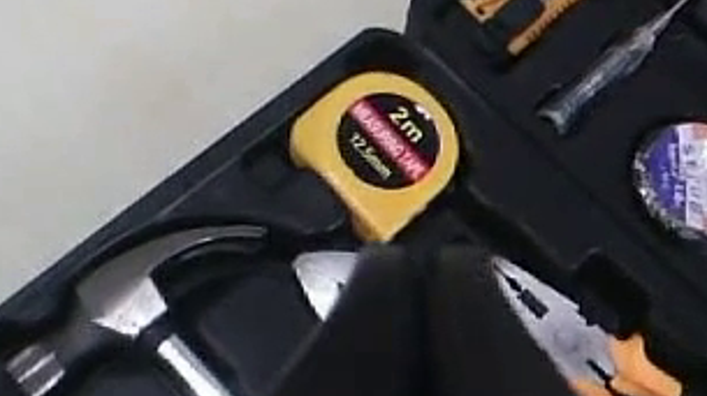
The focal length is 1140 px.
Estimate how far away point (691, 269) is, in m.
0.448
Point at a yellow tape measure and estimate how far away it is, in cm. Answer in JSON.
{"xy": [374, 137], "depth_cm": 44.1}
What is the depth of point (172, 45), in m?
0.476
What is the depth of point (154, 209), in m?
0.413
